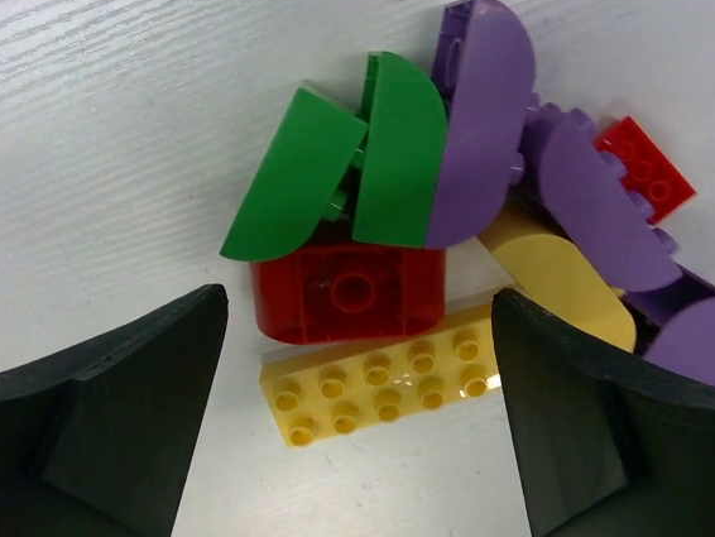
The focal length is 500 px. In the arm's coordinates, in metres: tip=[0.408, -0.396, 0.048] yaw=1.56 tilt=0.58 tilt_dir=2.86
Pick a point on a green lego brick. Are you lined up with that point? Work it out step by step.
Green lego brick: at (296, 192)
Going straight down, the gripper lands at: (356, 297)
Offset right in the picture ≈ -0.016 m
Offset up in the picture ≈ 0.036 m
Picture right, in the arm's axes = (cos(yaw), sin(yaw)) = (cos(1.56), sin(1.56)) = (0.011, 1.000)
Picture up, in the arm's axes = (-sin(yaw), cos(yaw)) = (-1.000, 0.011)
Move = offset right × picture right + offset up × picture up = -0.016 × (0.011, 1.000) + 0.036 × (-1.000, 0.011) = (-0.036, -0.016) m
Goal = tip + move = (0.408, -0.396) + (-0.036, -0.016) = (0.372, -0.412) m
Length of the move = √((-0.036)² + (-0.016)²) = 0.039 m
Lined up (within 0.02 m)? 0.039 ≥ 0.02, so no
